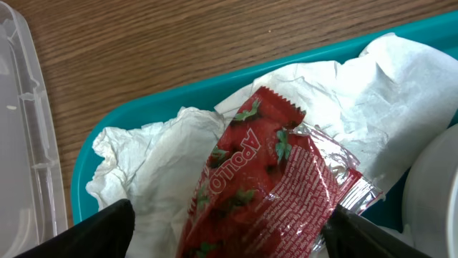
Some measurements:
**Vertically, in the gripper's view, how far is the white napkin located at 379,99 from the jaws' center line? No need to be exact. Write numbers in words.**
three centimetres up

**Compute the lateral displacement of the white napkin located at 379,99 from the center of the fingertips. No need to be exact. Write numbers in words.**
eight centimetres right

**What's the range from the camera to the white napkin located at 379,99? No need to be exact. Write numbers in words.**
twelve centimetres

